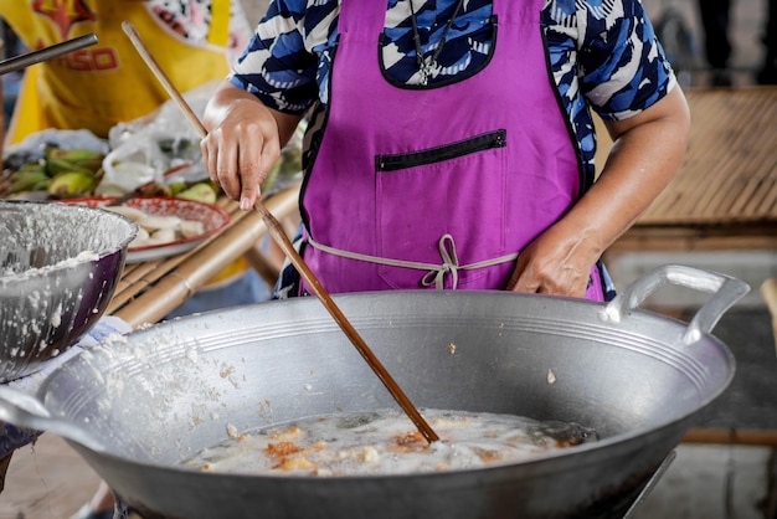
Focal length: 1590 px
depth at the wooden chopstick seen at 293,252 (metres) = 1.930
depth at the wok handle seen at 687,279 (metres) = 1.767
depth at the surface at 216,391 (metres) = 1.894
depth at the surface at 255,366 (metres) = 1.905
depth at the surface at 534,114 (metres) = 2.267
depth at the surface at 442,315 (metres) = 1.918
